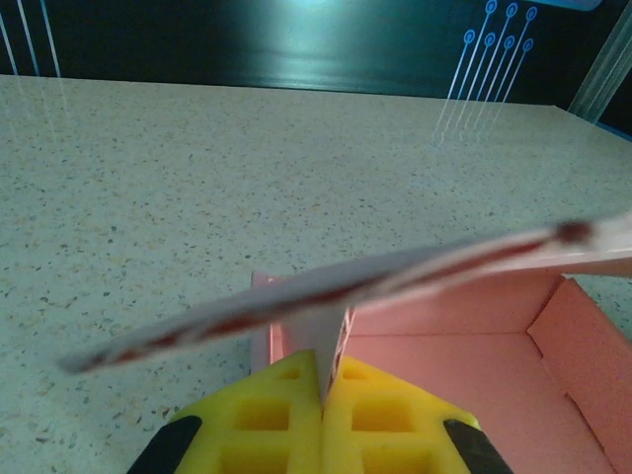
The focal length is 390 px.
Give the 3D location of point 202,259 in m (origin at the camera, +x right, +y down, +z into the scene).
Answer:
(-0.063, 0.013, 0.215)

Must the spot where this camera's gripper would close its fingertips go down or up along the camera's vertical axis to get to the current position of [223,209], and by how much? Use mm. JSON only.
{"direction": "up", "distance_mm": 52}

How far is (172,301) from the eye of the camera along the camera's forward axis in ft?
0.614

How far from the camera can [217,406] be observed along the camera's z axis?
6.8cm

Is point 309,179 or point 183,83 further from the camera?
point 183,83

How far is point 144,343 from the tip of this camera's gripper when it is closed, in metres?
0.105

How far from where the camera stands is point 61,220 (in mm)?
220

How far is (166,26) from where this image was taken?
40.2cm

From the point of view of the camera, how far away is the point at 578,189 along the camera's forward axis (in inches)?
15.03

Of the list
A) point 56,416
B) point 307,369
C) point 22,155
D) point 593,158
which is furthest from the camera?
point 593,158

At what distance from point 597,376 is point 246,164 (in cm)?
25.9

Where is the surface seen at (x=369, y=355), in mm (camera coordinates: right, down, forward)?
(25, 56, 179)

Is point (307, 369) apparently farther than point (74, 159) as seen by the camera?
No

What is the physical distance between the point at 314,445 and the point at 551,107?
750mm

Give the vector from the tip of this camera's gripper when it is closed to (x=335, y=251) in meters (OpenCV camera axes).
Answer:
(0.011, -0.025, 0.146)

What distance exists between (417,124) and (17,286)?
413 mm

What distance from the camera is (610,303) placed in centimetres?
24.3

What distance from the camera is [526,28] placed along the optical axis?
55.0cm

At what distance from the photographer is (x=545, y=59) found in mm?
593

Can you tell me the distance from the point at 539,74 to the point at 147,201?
634mm

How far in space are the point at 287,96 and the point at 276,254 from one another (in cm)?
29.4

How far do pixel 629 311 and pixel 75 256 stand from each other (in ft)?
1.078

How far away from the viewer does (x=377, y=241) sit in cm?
25.5

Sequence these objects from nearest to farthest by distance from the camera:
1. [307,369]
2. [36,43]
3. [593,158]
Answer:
[307,369], [36,43], [593,158]

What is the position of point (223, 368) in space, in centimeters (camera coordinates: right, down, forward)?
(-3.9, 5.6, 16.3)

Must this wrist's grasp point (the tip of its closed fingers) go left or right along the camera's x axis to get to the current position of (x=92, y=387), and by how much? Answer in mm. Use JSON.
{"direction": "left", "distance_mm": 88}

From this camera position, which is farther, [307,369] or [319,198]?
[319,198]
